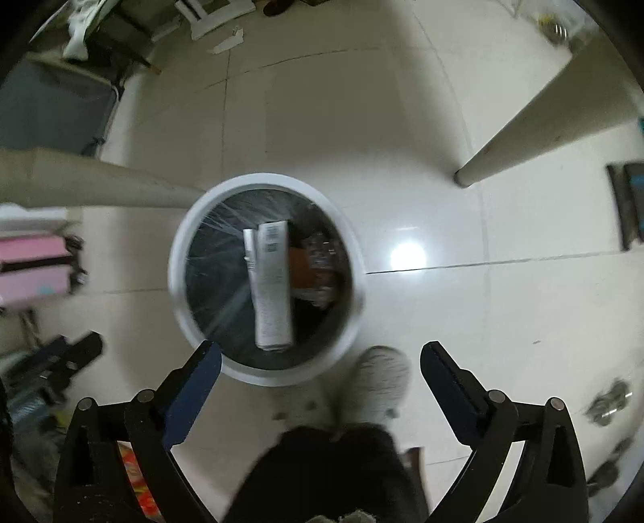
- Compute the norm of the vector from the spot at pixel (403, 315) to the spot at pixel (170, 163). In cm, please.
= 73.0
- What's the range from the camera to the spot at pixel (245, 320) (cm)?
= 38.4
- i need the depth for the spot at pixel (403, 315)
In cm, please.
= 49.6
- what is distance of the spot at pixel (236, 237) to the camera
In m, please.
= 0.373
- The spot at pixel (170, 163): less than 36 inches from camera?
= Yes
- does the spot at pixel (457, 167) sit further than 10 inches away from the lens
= Yes
